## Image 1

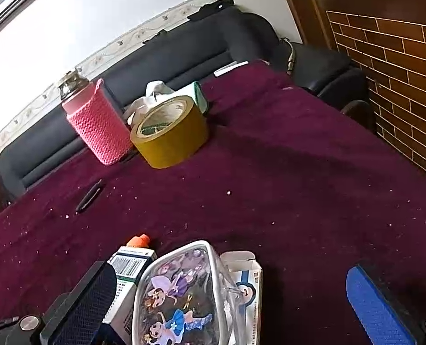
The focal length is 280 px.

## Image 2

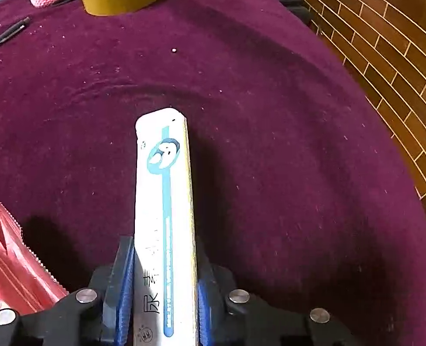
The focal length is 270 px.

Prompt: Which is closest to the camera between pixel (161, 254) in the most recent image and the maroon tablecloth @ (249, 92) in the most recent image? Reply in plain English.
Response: Looking at pixel (161, 254) in the most recent image and the maroon tablecloth @ (249, 92) in the most recent image, the camera sits closer to pixel (161, 254) in the most recent image.

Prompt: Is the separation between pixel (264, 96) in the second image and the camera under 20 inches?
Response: Yes

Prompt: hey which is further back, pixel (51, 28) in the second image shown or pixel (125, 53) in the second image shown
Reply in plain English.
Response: Comparing pixel (125, 53) in the second image shown and pixel (51, 28) in the second image shown, the more distant object is pixel (51, 28) in the second image shown.

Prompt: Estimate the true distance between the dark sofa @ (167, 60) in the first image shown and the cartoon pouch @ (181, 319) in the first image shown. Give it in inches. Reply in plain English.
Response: Measured point to point, the dark sofa @ (167, 60) in the first image shown and the cartoon pouch @ (181, 319) in the first image shown are 54.4 inches apart.

